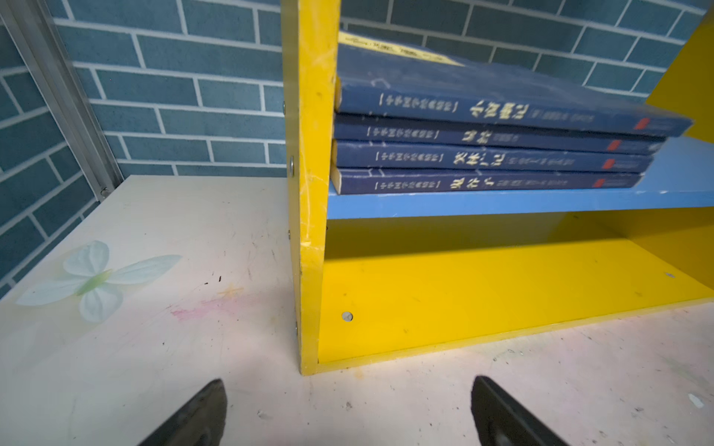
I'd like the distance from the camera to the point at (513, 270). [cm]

~29.6 cm.

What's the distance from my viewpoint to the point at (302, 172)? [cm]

~9.8 cm.

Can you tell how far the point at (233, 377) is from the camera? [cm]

~18.7 cm.

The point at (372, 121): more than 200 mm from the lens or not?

No.

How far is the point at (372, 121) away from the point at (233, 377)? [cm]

~18.9 cm.

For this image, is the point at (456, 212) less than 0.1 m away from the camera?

No.

